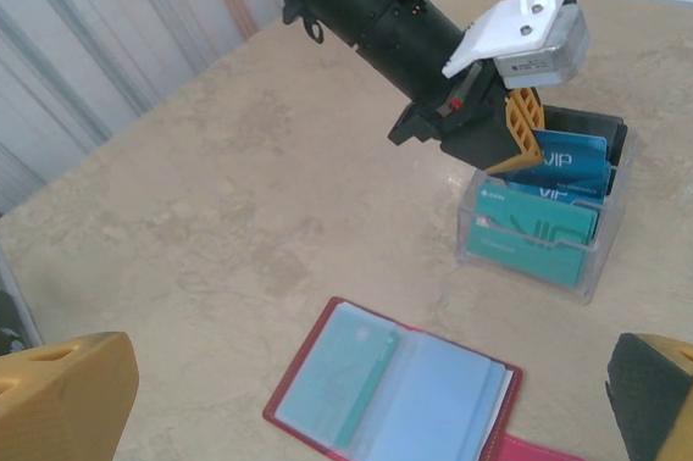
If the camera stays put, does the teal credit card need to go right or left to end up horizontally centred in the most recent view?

Left

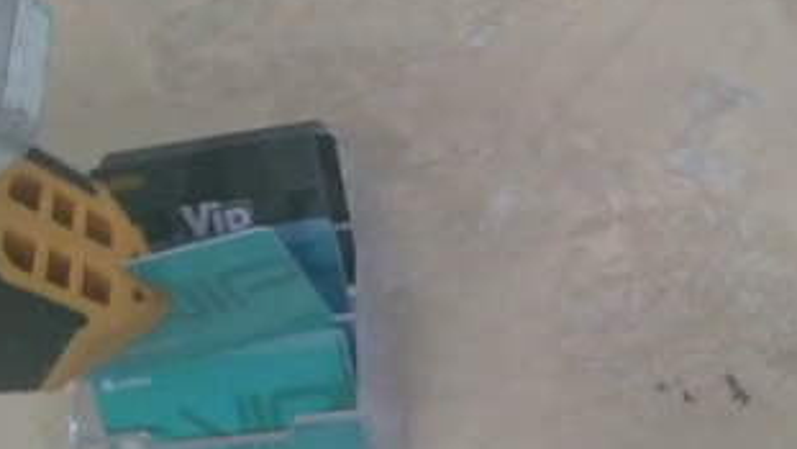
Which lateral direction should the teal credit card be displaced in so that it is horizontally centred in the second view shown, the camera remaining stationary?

Right

